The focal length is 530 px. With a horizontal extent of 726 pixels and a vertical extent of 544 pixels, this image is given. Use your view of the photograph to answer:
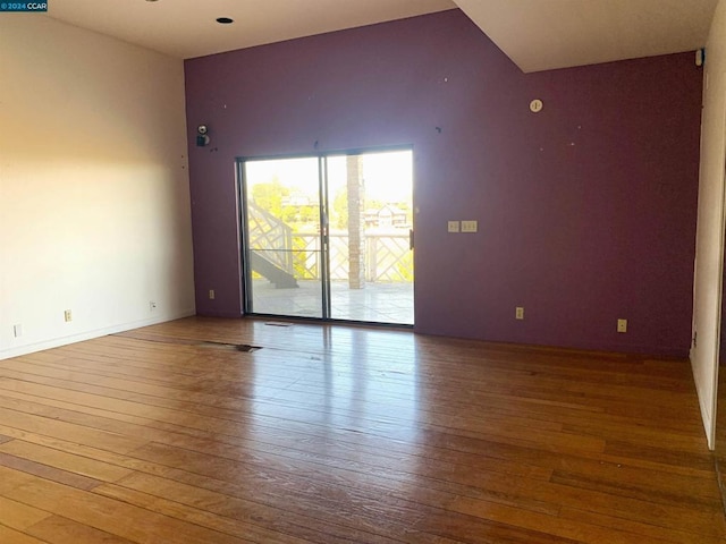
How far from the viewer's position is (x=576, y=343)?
16.2 feet

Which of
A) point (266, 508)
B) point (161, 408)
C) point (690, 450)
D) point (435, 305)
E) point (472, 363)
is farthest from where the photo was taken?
point (435, 305)

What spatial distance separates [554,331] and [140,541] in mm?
4001

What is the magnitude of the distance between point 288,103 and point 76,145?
227cm

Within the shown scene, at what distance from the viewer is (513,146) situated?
197 inches

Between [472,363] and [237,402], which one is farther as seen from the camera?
[472,363]

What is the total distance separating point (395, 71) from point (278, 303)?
307cm

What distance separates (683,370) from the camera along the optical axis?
4172 mm

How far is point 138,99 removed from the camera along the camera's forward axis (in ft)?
20.0

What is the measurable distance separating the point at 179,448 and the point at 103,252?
3.56 meters

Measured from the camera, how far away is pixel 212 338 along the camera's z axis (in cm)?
562

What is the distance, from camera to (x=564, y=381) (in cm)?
397

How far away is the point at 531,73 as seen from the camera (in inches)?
191

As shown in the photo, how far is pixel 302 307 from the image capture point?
6.51m

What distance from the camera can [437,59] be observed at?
525 cm

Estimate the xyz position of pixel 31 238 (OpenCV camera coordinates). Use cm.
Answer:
(-316, -32, 504)

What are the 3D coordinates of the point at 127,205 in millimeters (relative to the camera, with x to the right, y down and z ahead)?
(-2682, -756, 6035)

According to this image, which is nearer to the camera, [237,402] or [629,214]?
[237,402]

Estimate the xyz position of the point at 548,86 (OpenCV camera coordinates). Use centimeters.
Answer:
(168, -168, 481)

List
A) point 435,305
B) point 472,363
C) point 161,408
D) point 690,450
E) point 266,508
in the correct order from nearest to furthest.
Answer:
point 266,508 → point 690,450 → point 161,408 → point 472,363 → point 435,305

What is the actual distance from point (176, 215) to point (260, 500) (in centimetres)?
499

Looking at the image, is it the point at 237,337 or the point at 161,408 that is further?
the point at 237,337

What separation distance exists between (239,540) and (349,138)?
4.48 meters
